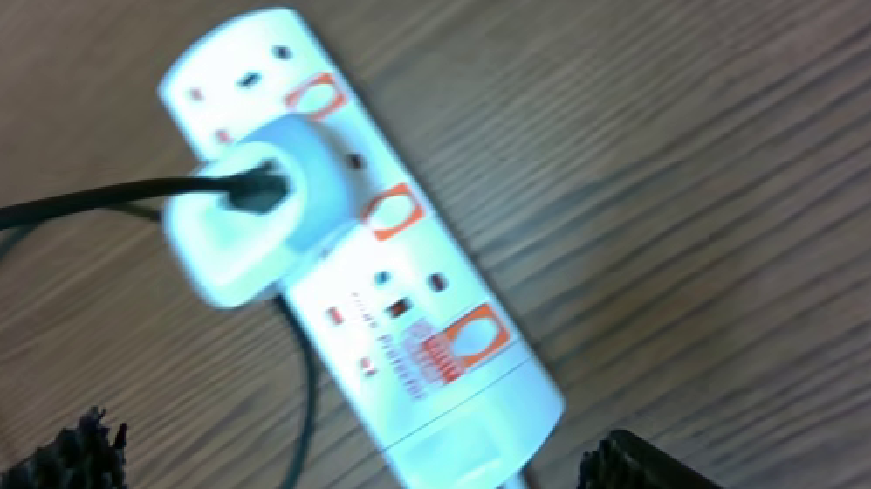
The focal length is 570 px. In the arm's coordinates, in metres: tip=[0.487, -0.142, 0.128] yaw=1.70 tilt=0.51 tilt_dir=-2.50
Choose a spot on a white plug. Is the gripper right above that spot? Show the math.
White plug: pixel (243, 250)
Spot straight below the gripper: (453, 348)
Error right in the picture: about -0.069 m
Error up in the picture: about 0.035 m
Picture right, in the arm's axes = (cos(yaw), sin(yaw)) = (cos(1.70), sin(1.70)) = (-0.129, 0.992)
Picture up, in the arm's axes = (-sin(yaw), cos(yaw)) = (-0.992, -0.129)
Move = error right * picture right + error up * picture up = -0.069 * (-0.129, 0.992) + 0.035 * (-0.992, -0.129) = (-0.026, -0.073) m
New position = tip + move = (0.487, -0.142) + (-0.026, -0.073) = (0.461, -0.215) m
Distance to move = sqrt((-0.026)^2 + (-0.073)^2) = 0.077 m
Lined up (within 0.02 m)? 0.077 >= 0.02, so no
